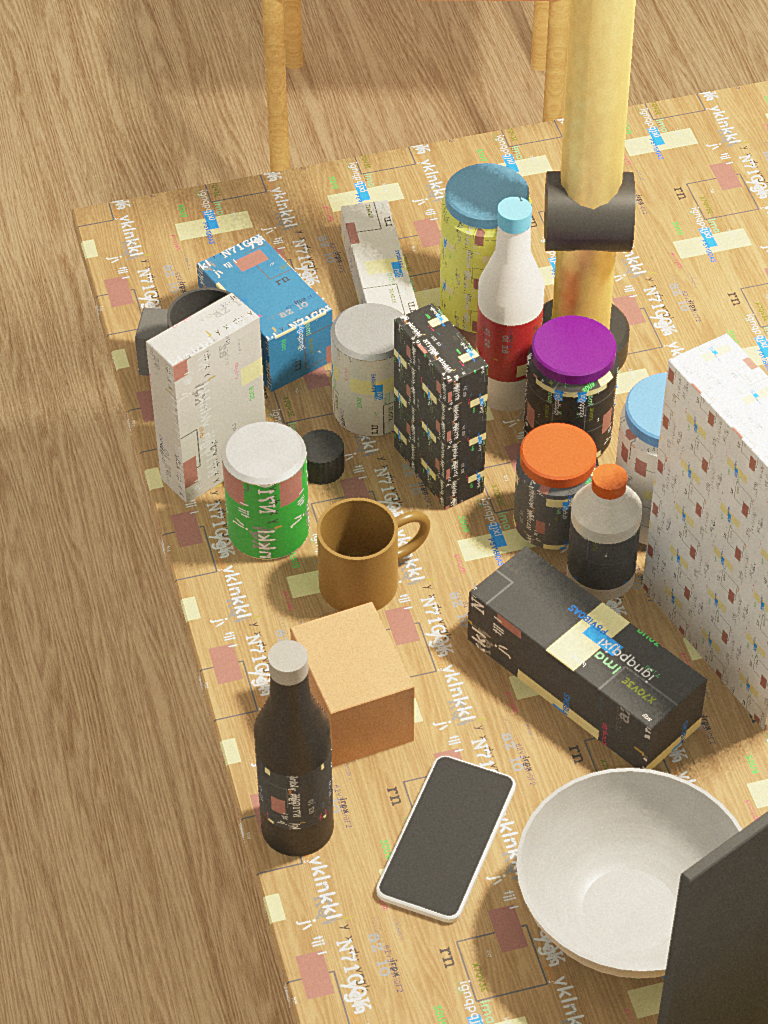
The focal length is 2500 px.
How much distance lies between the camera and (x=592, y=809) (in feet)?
6.652

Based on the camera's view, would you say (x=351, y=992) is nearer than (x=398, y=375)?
Yes

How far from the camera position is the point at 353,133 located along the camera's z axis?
12.359 ft

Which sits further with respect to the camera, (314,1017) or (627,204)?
(627,204)

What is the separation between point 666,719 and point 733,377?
0.289 meters

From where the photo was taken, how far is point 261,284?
7.795 feet

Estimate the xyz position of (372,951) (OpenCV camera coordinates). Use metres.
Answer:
(-0.009, 0.349, 1.986)

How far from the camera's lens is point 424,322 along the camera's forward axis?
2.203 metres

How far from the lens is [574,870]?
202.2 cm

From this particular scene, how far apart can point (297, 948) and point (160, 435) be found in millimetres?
512

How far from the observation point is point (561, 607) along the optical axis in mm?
2125

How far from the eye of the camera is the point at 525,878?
1.968 m

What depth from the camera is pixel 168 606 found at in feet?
10.433

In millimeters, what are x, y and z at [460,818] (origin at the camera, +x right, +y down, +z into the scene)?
(63, 252, 2058)

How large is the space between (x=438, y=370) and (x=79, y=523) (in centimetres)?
119.9

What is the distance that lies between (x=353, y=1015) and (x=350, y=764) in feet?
0.776

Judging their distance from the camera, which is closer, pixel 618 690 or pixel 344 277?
pixel 618 690
